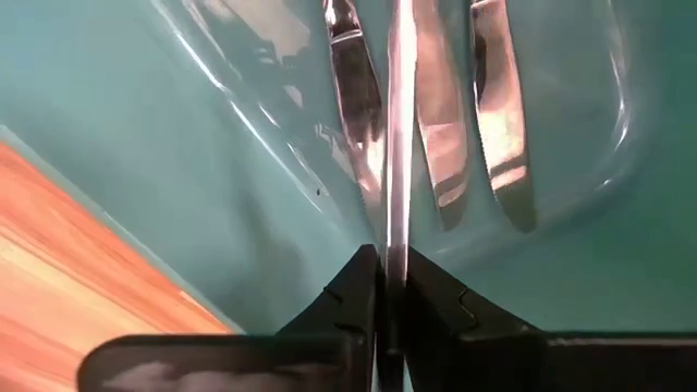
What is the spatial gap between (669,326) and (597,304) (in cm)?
2.2

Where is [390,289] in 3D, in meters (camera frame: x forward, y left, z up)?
(0.086, -0.009, -0.022)

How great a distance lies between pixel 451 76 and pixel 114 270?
0.193m

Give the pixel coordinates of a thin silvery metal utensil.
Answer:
(398, 120)

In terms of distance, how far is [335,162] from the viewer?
15.9 cm

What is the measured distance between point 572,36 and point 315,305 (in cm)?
14.5

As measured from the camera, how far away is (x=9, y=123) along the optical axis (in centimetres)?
14.2

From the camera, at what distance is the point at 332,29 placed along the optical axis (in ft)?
0.428

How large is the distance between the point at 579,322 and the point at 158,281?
0.666 ft

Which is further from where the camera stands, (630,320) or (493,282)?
(493,282)

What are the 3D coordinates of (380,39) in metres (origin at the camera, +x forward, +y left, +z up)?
(0.133, -0.010, 0.060)

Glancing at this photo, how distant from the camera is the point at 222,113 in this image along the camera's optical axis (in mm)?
149

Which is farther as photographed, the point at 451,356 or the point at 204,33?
the point at 204,33

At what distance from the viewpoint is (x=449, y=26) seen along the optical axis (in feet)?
0.435

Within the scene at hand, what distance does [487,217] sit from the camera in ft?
0.593

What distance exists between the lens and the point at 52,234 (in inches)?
6.71

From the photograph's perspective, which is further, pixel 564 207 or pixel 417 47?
pixel 564 207

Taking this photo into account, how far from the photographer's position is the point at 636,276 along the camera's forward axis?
0.138 metres
